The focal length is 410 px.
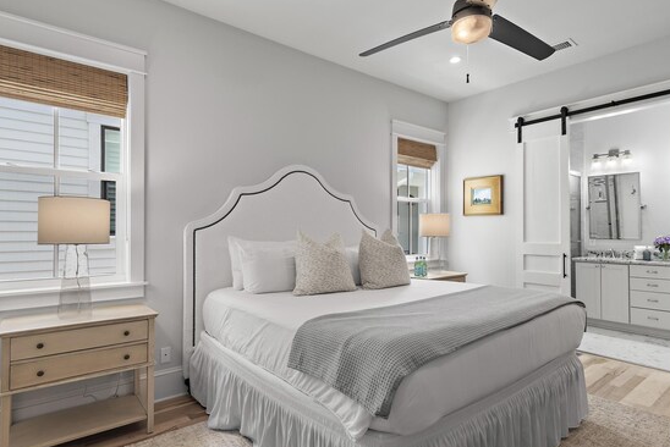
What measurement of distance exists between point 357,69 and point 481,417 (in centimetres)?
353

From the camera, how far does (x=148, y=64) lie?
3.00 m

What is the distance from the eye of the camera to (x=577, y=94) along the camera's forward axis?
4.07m

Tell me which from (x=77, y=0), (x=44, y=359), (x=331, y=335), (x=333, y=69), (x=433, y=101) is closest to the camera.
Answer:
(x=331, y=335)

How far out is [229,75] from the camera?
3.40 m

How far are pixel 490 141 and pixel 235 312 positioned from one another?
12.2 feet

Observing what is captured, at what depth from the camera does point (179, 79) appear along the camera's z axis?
123 inches

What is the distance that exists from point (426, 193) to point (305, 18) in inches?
108

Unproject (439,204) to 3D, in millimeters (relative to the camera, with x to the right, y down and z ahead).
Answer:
(1359, -242, 5251)

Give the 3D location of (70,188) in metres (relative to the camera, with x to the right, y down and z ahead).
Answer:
(-1.75, -0.23, 2.79)

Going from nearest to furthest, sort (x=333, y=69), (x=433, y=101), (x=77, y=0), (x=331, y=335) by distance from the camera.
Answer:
(x=331, y=335)
(x=77, y=0)
(x=333, y=69)
(x=433, y=101)

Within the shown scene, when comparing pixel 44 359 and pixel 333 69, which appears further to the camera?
pixel 333 69

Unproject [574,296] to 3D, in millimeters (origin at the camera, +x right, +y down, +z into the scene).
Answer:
(3171, 966, 5257)

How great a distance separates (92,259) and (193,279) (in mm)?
666

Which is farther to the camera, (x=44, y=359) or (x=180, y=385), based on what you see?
(x=180, y=385)

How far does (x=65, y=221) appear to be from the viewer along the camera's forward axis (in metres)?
2.28

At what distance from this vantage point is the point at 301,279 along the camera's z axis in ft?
9.27

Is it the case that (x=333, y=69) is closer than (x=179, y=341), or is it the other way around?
(x=179, y=341)

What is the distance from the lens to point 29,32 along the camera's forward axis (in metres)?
2.57

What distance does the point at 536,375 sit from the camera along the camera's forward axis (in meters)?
2.15

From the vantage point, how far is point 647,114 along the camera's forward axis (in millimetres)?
5200

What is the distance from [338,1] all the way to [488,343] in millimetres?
2587

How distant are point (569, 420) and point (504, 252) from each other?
2.52 metres
